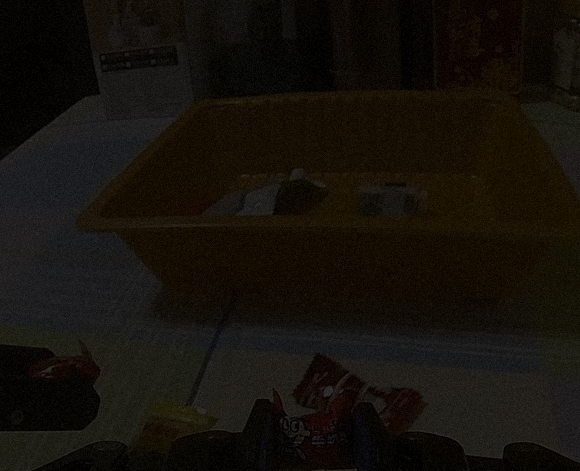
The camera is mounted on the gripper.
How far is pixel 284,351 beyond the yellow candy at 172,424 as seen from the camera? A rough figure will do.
roughly 4 cm

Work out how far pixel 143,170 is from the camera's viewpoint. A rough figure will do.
roughly 32 cm

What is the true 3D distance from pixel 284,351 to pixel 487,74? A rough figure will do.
roughly 43 cm

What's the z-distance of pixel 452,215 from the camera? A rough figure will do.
roughly 34 cm

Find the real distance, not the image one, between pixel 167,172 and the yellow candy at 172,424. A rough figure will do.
roughly 19 cm

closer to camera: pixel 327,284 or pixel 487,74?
pixel 327,284

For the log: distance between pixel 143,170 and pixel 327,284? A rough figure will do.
roughly 15 cm

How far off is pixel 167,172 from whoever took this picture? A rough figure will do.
roughly 35 cm

